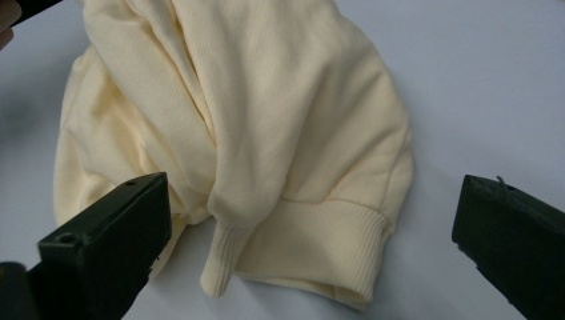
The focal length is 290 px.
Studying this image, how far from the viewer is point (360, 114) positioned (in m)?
0.14

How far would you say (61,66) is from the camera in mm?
293

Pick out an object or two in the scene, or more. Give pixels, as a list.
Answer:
- ribbed hem band (313, 246)

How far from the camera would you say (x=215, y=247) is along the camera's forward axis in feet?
0.38

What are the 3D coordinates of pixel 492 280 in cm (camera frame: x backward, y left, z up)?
(-7.9, -5.8, -3.3)

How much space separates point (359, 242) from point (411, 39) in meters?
0.16

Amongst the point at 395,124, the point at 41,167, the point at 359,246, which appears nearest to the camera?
the point at 359,246

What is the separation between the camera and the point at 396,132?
14.1cm

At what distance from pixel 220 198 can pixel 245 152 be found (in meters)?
0.02

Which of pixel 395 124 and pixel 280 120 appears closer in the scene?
pixel 280 120

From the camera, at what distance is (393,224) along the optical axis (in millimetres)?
135

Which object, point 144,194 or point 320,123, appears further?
point 320,123

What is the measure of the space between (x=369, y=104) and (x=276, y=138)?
59mm

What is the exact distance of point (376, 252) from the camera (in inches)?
4.81

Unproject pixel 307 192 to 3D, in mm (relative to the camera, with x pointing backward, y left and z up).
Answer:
(-135, -12, -15)

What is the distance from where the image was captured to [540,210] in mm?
70

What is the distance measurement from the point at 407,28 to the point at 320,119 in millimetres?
135

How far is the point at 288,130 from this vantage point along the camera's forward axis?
4.37 inches
